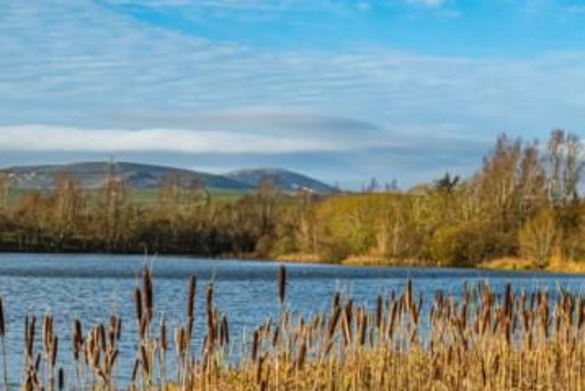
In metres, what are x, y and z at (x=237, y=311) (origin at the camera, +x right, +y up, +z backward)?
(-1.38, -2.95, -20.95)

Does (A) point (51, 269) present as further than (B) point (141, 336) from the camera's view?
Yes

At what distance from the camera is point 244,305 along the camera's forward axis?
2346cm

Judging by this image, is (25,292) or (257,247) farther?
(257,247)

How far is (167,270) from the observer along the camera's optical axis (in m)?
48.7

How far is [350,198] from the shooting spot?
7504 cm

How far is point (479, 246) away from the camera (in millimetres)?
57765

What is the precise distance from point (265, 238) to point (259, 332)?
245 feet

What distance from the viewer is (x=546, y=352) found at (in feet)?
19.8

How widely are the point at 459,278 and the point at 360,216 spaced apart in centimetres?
2449

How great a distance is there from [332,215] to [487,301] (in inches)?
2582

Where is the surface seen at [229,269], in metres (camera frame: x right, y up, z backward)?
(-3.97, -4.67, -52.34)

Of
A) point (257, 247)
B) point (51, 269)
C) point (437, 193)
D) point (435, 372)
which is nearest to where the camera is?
point (435, 372)

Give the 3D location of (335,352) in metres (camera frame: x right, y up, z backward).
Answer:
(0.30, -1.07, -5.60)

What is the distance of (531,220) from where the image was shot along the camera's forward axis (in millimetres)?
59274

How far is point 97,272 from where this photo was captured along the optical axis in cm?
4451

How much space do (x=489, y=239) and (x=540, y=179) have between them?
14254 mm

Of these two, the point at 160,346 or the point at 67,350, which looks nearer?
the point at 160,346

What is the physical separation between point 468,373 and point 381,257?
5341 cm

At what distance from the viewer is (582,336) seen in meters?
6.80

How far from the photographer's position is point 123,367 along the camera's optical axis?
36.7 feet

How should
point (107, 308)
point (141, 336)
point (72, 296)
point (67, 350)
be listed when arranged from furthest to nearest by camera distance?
point (72, 296), point (107, 308), point (67, 350), point (141, 336)

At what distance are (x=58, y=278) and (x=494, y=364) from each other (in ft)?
111
